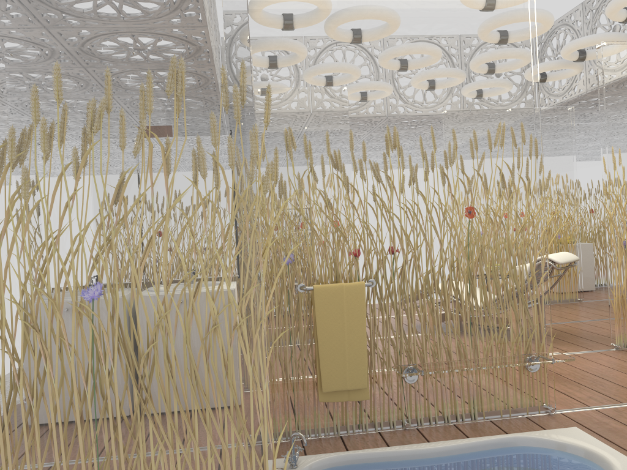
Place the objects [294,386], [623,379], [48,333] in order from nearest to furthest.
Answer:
[48,333] → [294,386] → [623,379]

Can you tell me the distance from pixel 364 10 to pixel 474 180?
1142 mm

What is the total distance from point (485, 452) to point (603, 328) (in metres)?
3.40

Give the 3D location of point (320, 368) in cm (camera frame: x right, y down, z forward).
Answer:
(4, 72, 292)

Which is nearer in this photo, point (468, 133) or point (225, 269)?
point (225, 269)

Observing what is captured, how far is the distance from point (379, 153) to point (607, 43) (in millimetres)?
2836

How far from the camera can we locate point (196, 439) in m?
1.69

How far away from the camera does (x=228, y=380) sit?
1705 mm

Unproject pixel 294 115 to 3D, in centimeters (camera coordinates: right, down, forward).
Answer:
(-11, -65, 298)

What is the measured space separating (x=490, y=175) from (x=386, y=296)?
0.92 metres

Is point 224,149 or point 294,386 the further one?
point 294,386

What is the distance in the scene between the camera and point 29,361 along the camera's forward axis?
5.35ft

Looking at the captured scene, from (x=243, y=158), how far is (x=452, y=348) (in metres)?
1.93

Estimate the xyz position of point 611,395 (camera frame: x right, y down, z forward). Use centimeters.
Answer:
(190, 102, 346)

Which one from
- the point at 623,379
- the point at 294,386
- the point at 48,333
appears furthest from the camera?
the point at 623,379

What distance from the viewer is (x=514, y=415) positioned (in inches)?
124

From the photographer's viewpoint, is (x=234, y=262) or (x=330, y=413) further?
(x=330, y=413)

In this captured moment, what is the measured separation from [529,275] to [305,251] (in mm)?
1318

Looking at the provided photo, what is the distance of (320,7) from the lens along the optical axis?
300 cm

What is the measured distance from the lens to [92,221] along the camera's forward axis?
5.42 ft

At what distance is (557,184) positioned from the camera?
7.18 m

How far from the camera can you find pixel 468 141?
3.11 m

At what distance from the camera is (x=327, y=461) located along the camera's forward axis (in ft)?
9.00
